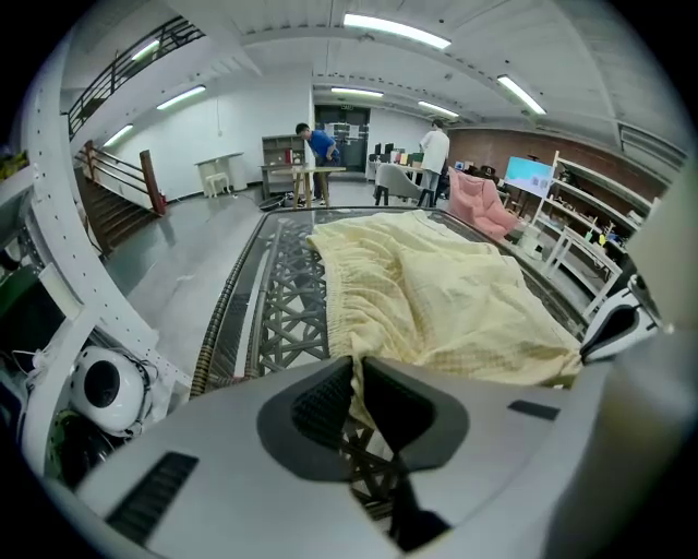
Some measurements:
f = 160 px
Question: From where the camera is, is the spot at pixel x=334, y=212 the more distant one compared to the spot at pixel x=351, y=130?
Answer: No.

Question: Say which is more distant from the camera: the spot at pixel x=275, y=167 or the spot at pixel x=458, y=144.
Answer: spot at pixel x=458, y=144

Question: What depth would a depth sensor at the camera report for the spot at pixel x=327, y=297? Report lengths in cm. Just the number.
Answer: 18

